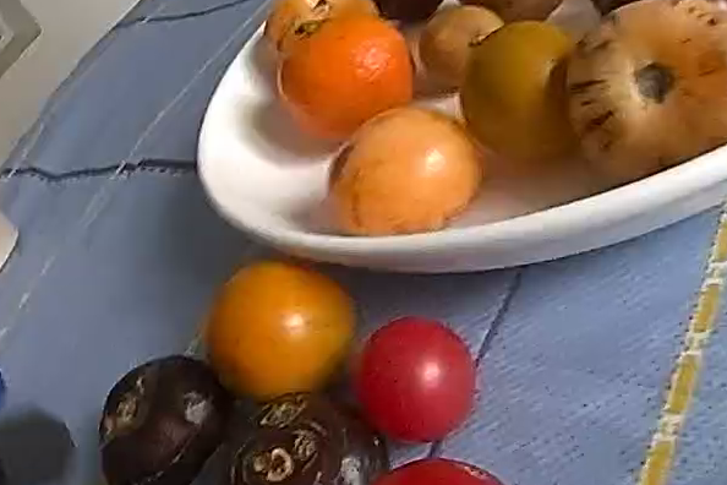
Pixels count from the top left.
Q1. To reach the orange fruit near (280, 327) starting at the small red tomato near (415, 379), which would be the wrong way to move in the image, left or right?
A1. Right

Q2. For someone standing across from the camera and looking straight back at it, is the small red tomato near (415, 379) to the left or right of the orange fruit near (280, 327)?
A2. Left

